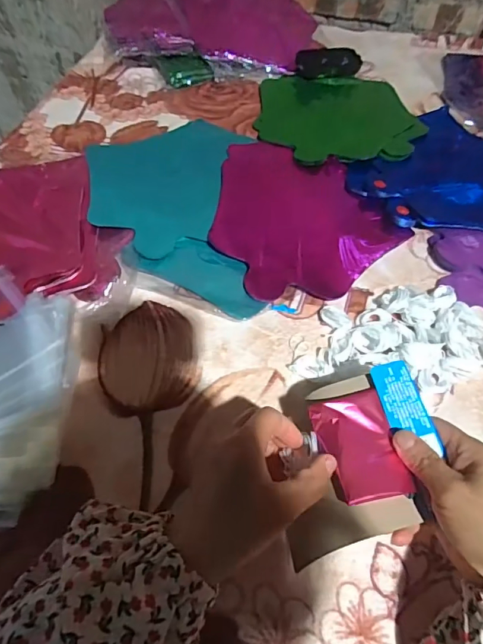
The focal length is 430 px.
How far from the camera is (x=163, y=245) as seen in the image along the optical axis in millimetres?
489

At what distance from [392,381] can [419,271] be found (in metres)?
0.20

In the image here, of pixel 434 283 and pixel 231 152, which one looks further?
pixel 231 152

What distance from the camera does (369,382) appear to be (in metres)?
0.35

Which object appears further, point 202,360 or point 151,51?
point 151,51

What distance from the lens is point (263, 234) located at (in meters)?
0.49

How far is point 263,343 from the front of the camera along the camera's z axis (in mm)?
436

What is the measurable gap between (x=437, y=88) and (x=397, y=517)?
69.8 centimetres

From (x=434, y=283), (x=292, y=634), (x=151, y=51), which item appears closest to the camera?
(x=292, y=634)

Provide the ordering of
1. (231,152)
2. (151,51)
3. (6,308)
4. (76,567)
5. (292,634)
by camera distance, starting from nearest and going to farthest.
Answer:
1. (76,567)
2. (292,634)
3. (6,308)
4. (231,152)
5. (151,51)

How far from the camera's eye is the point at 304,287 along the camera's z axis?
462 mm

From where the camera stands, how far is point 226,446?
0.939 feet

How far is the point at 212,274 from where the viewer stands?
1.556ft

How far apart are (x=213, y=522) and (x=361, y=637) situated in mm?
145

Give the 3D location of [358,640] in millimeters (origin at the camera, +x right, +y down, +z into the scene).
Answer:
(81, 222, 302)

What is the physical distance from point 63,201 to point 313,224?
0.987 ft

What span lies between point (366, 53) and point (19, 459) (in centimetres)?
84.2

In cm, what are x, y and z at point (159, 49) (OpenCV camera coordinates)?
(-13.2, -43.7, 69.4)

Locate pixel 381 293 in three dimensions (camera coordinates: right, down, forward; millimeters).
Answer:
(153, -31, 473)

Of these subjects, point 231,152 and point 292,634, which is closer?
point 292,634

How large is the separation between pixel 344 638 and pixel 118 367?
0.28 meters

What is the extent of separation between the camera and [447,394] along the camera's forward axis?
1.340 feet

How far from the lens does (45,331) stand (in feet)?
1.31
